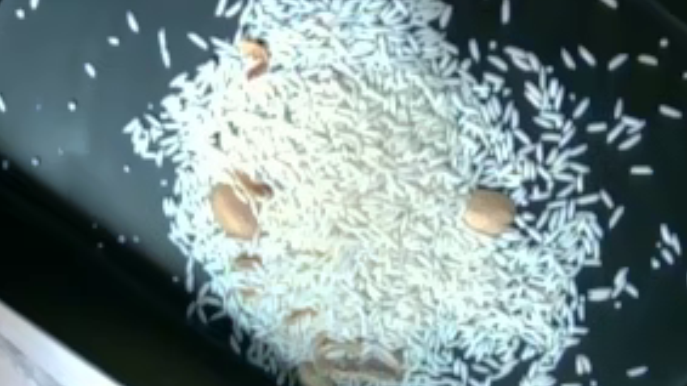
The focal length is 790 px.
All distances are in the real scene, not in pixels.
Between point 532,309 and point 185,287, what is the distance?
0.112 metres

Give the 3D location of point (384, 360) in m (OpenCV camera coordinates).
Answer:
(0.013, 0.055, 0.259)

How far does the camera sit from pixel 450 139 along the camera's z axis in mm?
241

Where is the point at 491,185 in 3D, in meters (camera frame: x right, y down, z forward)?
(0.045, -0.002, 0.244)

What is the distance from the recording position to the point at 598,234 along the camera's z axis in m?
0.248

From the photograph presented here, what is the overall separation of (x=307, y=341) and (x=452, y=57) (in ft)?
0.333

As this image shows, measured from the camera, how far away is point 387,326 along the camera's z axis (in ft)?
0.840

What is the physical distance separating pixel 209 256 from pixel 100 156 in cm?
4.7

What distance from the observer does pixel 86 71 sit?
0.241 m

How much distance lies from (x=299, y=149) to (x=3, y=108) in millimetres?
95

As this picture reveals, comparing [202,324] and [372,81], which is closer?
[372,81]

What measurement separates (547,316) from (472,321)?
0.024 metres

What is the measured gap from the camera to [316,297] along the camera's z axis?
0.833ft

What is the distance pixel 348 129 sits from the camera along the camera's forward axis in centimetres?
24.0

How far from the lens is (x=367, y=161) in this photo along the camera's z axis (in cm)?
24.3

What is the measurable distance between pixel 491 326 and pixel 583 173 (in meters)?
0.056

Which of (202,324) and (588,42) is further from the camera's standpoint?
(202,324)

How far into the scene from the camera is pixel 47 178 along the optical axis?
25.0 cm

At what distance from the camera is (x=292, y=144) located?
0.242 metres

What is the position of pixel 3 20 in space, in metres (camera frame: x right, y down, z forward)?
(-0.105, -0.053, 0.239)
